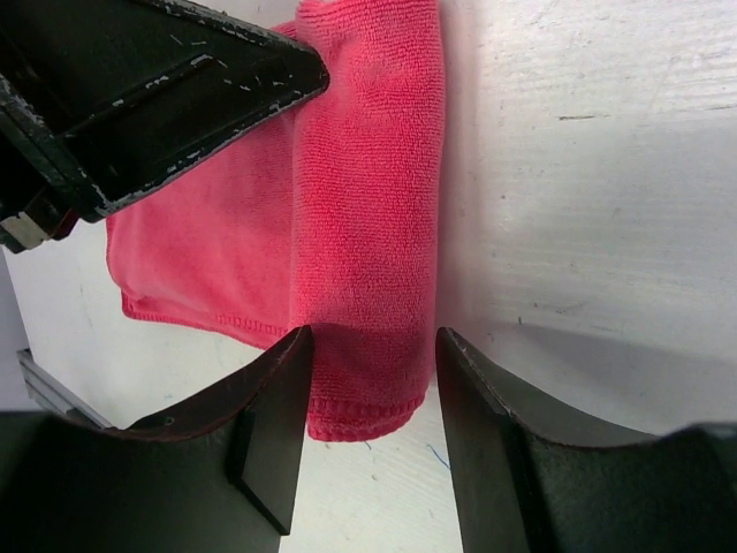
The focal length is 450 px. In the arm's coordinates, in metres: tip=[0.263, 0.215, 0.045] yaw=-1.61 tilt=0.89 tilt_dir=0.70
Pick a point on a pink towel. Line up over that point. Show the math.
Pink towel: at (305, 225)
Where the gripper would land: (373, 338)
Gap right in the image ≈ -0.022 m
Gap up in the image ≈ 0.036 m
Image right, in the arm's axes = (cos(yaw), sin(yaw)) = (cos(-1.61), sin(-1.61)) = (-0.039, -0.999)
Image up, in the arm's axes = (-sin(yaw), cos(yaw)) = (0.999, -0.039)
Move = gap right × image right + gap up × image up = -0.022 × (-0.039, -0.999) + 0.036 × (0.999, -0.039) = (0.037, 0.021) m
Target = tip + move = (0.263, 0.215) + (0.037, 0.021) = (0.300, 0.236) m
Length of the move = √(0.037² + 0.021²) = 0.043 m
Lined up before moving (within 0.02 m)? 0.043 ≥ 0.02, so no
